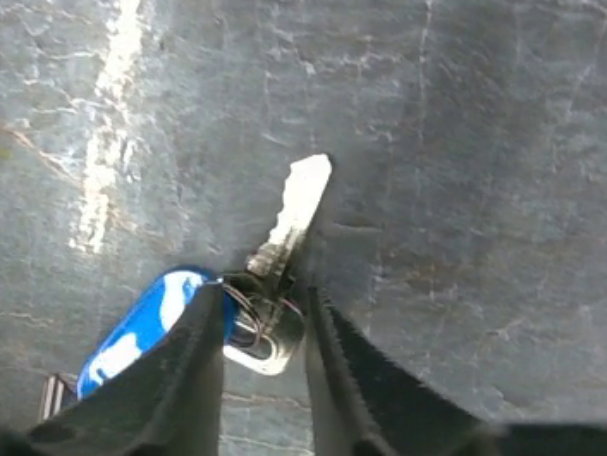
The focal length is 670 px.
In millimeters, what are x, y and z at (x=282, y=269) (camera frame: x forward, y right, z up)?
(152, -5, -9)

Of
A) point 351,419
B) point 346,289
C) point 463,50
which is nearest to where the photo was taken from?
point 351,419

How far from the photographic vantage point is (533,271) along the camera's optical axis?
0.146m

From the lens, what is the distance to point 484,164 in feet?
0.455

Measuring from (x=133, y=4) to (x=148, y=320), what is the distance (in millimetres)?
70

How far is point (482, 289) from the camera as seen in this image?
0.487 feet

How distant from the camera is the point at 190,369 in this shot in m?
0.098

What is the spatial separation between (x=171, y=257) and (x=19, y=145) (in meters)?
0.043

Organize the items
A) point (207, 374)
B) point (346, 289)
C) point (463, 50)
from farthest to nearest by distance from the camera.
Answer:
1. point (346, 289)
2. point (463, 50)
3. point (207, 374)

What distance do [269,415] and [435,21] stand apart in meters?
0.100

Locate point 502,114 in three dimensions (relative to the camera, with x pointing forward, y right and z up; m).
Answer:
(0.135, 0.040, 0.023)

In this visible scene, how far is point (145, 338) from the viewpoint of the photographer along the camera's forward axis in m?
0.154

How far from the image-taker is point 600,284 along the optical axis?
145 mm

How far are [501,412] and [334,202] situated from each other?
0.063 metres

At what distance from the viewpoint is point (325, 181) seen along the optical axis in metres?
0.144

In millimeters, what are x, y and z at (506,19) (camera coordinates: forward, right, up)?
(128, 39, 40)

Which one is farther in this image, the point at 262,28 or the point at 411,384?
the point at 262,28

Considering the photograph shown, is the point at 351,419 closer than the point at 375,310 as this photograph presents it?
Yes

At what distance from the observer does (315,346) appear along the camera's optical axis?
12.3cm

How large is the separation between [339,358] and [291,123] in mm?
57

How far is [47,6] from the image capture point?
0.137 metres

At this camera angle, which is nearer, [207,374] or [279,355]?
[207,374]

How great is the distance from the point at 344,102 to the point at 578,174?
4.9 cm
